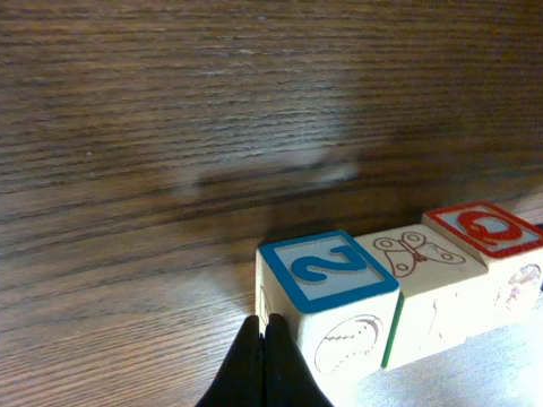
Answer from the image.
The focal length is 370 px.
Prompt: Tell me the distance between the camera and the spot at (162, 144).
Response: 8.4 cm

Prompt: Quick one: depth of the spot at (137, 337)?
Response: 10.5 cm

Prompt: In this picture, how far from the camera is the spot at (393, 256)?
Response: 11.0 cm

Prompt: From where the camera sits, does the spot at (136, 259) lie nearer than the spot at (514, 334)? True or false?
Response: true

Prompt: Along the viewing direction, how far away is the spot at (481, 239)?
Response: 11.4 cm

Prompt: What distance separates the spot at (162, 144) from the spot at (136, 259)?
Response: 3.1 cm

